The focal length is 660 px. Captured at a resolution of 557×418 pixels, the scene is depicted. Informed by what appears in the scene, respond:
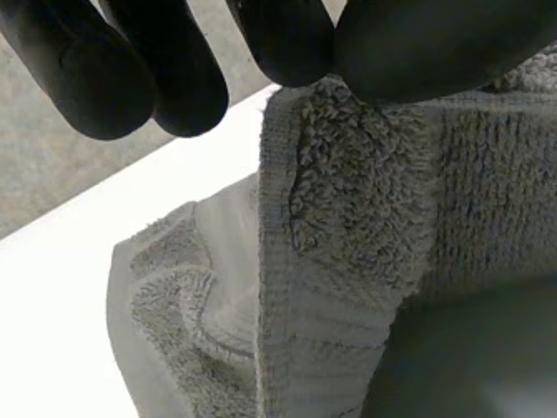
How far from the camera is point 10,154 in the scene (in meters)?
0.712

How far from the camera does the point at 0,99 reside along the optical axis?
27.33 inches

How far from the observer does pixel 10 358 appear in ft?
1.430

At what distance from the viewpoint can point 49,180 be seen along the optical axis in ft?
2.397

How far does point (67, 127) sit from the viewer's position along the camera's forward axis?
2.367 ft

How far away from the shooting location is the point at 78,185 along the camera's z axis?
29.14 inches

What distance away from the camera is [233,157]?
611mm

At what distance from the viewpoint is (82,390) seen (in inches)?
13.96
